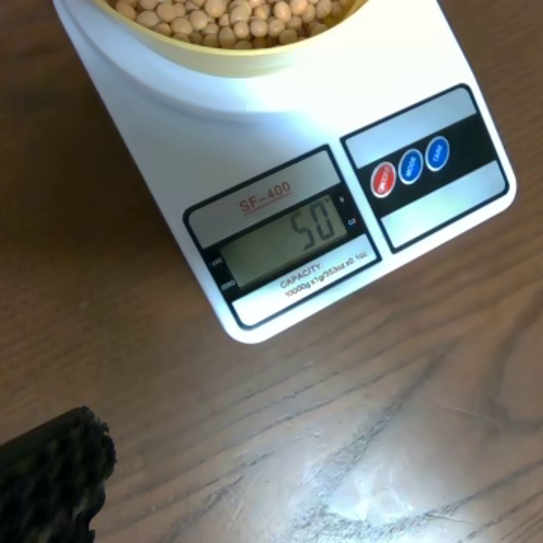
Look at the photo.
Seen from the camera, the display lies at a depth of 8.0 in.
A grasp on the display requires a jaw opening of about 0.8 in.
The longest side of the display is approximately 2.0 in.
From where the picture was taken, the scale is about 8.2 in away.
